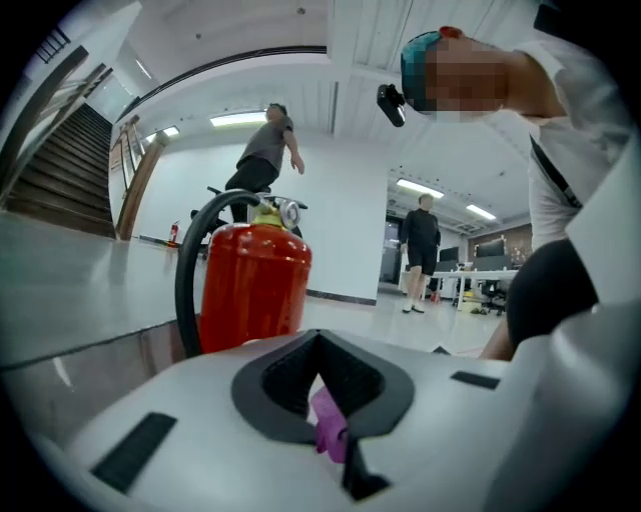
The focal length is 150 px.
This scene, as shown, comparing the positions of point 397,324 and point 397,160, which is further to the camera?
point 397,160

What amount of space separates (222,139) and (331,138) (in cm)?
213.2

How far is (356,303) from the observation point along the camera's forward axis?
2.034 meters

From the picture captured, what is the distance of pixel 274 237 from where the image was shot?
144mm

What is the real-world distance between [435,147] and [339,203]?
2177 millimetres

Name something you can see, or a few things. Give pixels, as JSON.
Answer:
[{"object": "staircase", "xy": [55, 170]}]

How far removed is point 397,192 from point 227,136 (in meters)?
4.155

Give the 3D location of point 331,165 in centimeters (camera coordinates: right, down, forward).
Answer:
(20.0, -145.7, 221.8)

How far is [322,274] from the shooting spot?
2.068 m

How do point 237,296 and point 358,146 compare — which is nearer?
point 237,296

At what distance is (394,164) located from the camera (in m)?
2.777

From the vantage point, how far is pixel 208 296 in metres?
0.136

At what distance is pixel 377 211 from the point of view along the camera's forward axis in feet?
7.172

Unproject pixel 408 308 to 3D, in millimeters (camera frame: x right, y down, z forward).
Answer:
(1304, 768, 1958)

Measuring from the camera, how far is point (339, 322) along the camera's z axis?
1.216 meters

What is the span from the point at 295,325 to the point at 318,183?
2352 millimetres

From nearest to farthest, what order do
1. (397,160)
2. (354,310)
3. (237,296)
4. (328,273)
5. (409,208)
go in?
1. (237,296)
2. (354,310)
3. (328,273)
4. (397,160)
5. (409,208)

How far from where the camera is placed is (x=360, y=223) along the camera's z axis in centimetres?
215.7
